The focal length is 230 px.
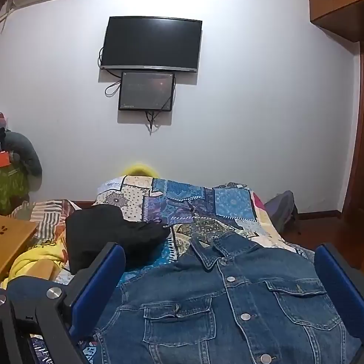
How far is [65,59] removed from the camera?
4.602 ft

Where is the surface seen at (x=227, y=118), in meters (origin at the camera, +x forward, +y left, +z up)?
(1.695, -0.347, 0.502)

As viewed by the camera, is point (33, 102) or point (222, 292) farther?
point (33, 102)

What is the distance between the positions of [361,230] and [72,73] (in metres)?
2.909

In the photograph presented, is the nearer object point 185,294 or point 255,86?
point 185,294

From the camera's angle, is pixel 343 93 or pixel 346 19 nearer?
pixel 346 19

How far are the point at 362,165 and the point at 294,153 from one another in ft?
2.548

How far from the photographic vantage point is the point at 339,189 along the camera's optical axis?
2.040 metres

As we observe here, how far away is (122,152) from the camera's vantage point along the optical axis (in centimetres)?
167.3

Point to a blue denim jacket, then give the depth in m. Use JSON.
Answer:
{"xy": [230, 316], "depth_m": 0.320}

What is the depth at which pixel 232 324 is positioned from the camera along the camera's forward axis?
0.984ft

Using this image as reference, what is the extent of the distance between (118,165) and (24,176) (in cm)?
81.6

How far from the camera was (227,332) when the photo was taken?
28.1 centimetres

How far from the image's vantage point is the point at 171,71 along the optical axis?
59.38 inches

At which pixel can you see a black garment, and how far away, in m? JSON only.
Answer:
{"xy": [108, 234], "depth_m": 0.592}

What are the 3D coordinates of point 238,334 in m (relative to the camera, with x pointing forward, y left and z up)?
(0.266, -0.072, -0.220)

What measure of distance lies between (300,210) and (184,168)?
4.103ft

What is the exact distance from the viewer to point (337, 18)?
1.248 meters

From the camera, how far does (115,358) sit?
0.251m

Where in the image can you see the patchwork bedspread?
[189,201]
